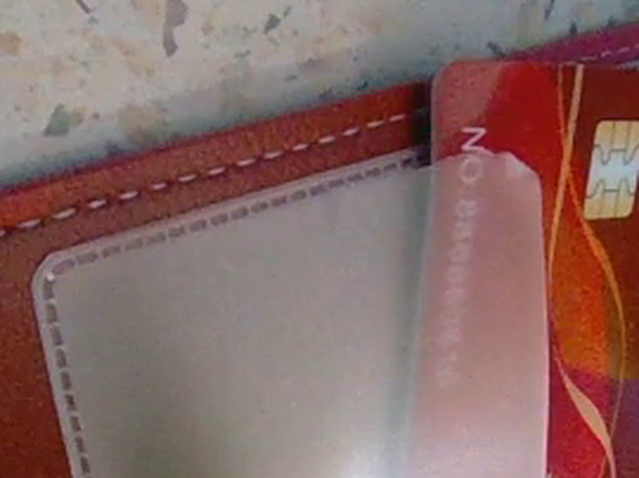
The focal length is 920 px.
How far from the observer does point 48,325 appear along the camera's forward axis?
77 mm

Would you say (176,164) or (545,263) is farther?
(545,263)

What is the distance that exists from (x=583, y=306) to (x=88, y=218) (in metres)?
0.06

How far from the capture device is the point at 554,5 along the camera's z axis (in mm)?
113

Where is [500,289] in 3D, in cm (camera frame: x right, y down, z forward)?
(2.0, 0.6, 10.4)

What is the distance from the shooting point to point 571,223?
0.353ft

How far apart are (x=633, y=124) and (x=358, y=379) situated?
4.4 cm

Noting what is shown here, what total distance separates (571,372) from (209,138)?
0.183 ft

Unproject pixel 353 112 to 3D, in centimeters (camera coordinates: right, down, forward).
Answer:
(0.3, -1.2, 9.3)

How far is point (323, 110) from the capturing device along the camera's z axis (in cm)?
9.0

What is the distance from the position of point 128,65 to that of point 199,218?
15mm

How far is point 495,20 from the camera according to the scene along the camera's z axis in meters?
0.11

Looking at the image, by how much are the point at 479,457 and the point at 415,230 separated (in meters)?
0.03

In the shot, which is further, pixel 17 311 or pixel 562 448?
pixel 562 448

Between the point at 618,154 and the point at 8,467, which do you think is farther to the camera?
the point at 618,154

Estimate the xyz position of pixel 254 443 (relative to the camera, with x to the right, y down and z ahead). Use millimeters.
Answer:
(-7, 20, 91)

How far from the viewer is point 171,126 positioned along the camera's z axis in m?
0.09

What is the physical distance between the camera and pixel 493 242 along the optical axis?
0.10m

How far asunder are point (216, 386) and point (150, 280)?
13 millimetres

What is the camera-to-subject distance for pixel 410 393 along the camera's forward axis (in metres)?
0.10

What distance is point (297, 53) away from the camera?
91mm
